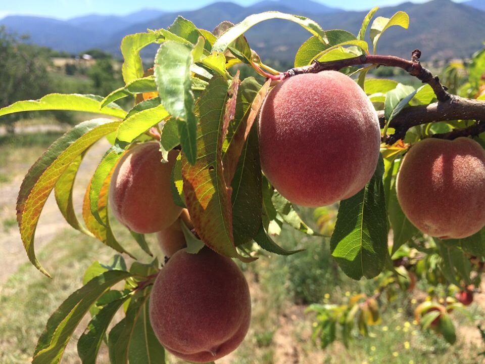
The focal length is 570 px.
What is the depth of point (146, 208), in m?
0.39
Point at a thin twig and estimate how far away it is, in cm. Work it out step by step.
Pixel: (380, 61)
Opposite edges: (281, 74), (437, 77)
Size in pixels = sqrt((437 - 281)^2 + (77 - 74)^2) = 156 px
Actual size ≈ 9.8 cm
Depth = focal length * actual size / size in pixels = 570 * 9.8 / 156 = 35.8 cm
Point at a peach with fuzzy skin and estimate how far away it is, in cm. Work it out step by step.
Pixel: (318, 138)
Opposite edges: (318, 73), (319, 205)
Size in pixels = sqrt((319 - 318)^2 + (205 - 73)^2) = 132 px
Actual size ≈ 7.1 cm
Depth = focal length * actual size / size in pixels = 570 * 7.1 / 132 = 30.7 cm
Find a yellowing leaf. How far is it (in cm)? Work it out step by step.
Pixel: (210, 173)
Opposite edges: (212, 78), (215, 251)
Size in pixels = sqrt((215 - 212)^2 + (251 - 78)^2) = 173 px
Actual size ≈ 8.8 cm
Depth = focal length * actual size / size in pixels = 570 * 8.8 / 173 = 29.0 cm
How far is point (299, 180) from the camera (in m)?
0.30
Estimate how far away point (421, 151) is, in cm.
38.7
